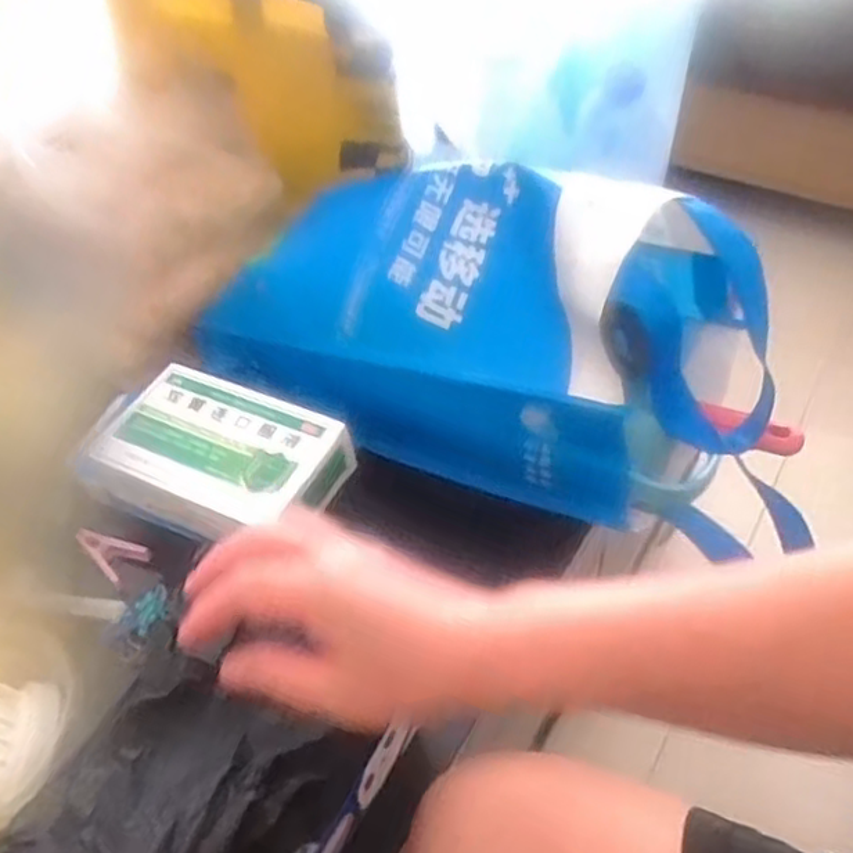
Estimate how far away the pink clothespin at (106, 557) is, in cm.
57.0
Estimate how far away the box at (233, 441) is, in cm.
52.8
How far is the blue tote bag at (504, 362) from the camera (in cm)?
53.8
